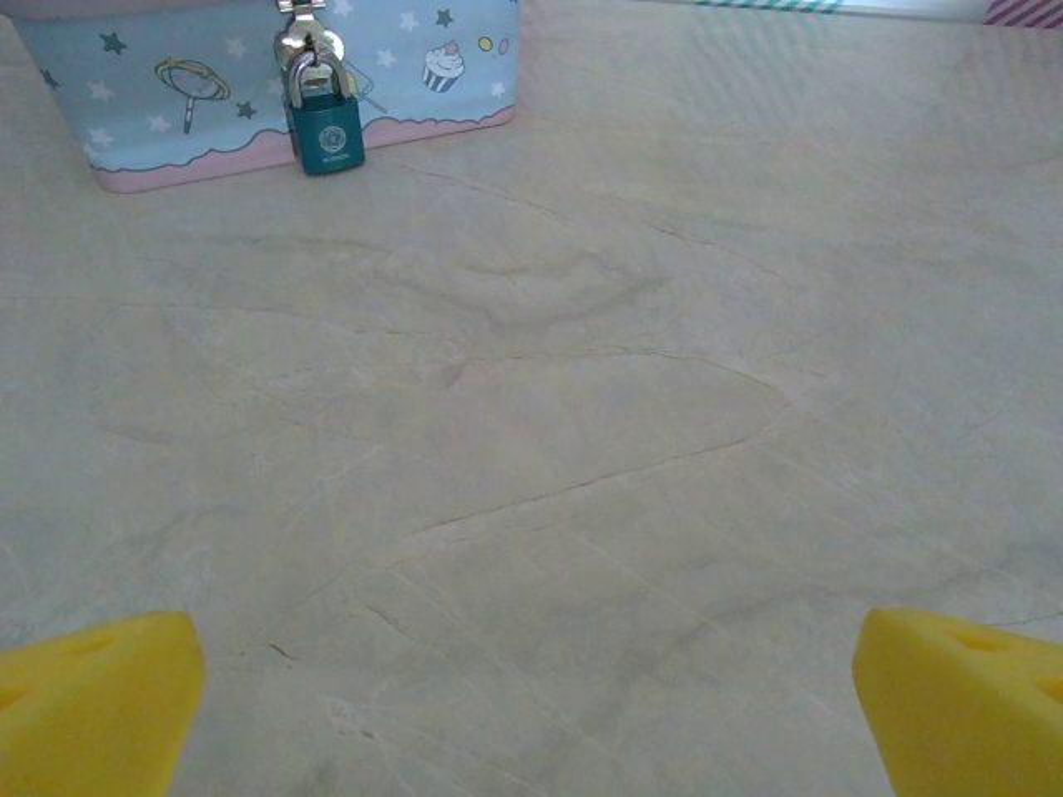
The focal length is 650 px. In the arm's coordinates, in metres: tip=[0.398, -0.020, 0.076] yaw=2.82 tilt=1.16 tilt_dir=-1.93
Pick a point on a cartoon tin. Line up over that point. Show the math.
Cartoon tin: pixel (183, 100)
Spot straight below the gripper: (505, 744)
Error right in the picture ≈ -0.118 m
Error up in the picture ≈ 0.193 m
Picture right, in the arm's axes = (cos(yaw), sin(yaw)) = (cos(2.82), sin(2.82)) = (-0.949, 0.316)
Picture up, in the arm's axes = (-sin(yaw), cos(yaw)) = (-0.316, -0.949)
Move = error right × picture right + error up × picture up = -0.118 × (-0.949, 0.316) + 0.193 × (-0.316, -0.949) = (0.051, -0.220) m
Target = tip + move = (0.398, -0.020) + (0.051, -0.220) = (0.449, -0.240) m
Length of the move = √(0.051² + (-0.220)²) = 0.226 m
Already lined up (within 0.02 m)? 0.226 ≥ 0.02, so no
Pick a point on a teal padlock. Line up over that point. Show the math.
Teal padlock: pixel (324, 130)
Spot straight below the gripper: (505, 744)
Error right in the picture ≈ -0.071 m
Error up in the picture ≈ 0.199 m
Picture right, in the arm's axes = (cos(yaw), sin(yaw)) = (cos(2.82), sin(2.82)) = (-0.949, 0.316)
Picture up, in the arm's axes = (-sin(yaw), cos(yaw)) = (-0.316, -0.949)
Move = error right × picture right + error up × picture up = -0.071 × (-0.949, 0.316) + 0.199 × (-0.316, -0.949) = (0.004, -0.211) m
Target = tip + move = (0.398, -0.020) + (0.004, -0.211) = (0.402, -0.231) m
Length of the move = √(0.004² + (-0.211)²) = 0.211 m
Already lined up (within 0.02 m)? 0.211 ≥ 0.02, so no
